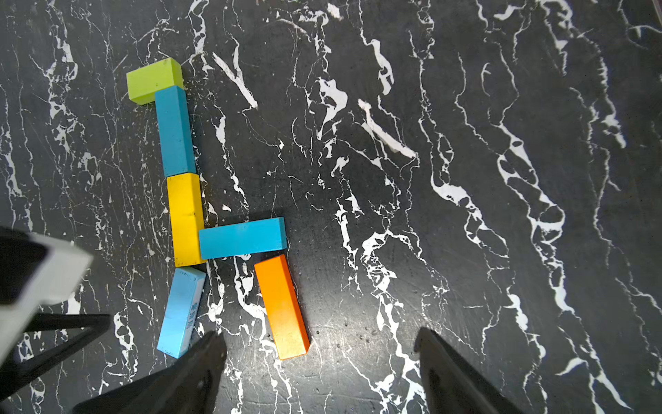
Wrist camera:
The light-blue block near (189, 278) measures 32 millimetres across.
A gripper closing on the orange block near (272, 270) needs an opening of about 32 millimetres.
